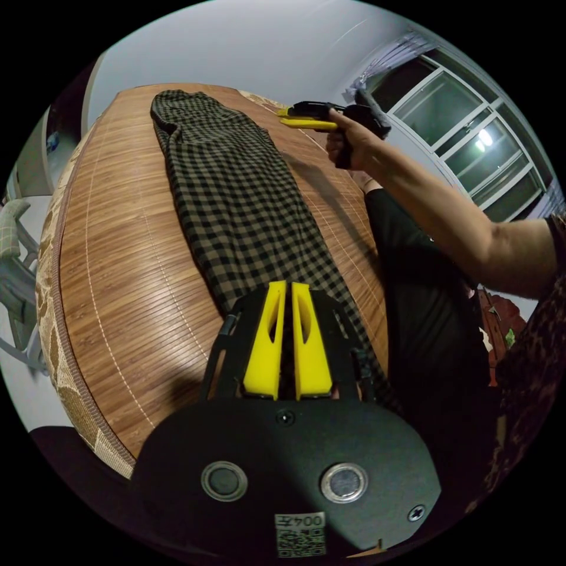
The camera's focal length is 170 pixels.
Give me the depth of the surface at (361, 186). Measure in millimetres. 539
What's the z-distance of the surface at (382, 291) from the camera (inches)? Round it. 12
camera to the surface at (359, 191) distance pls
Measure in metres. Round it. 0.52
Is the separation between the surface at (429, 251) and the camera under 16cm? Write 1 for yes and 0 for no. 0
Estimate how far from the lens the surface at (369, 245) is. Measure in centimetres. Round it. 37
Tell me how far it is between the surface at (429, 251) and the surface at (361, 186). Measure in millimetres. 401
